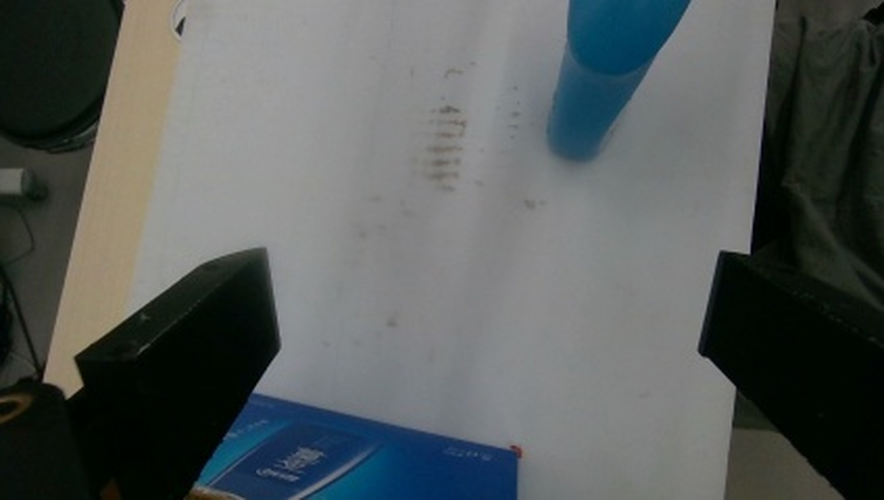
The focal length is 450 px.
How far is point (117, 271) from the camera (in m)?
0.425
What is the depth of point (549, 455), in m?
0.335
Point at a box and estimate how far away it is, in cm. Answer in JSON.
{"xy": [299, 453], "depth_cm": 26.4}
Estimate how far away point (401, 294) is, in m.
0.365
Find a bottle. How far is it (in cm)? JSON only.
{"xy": [622, 30], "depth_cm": 20.0}
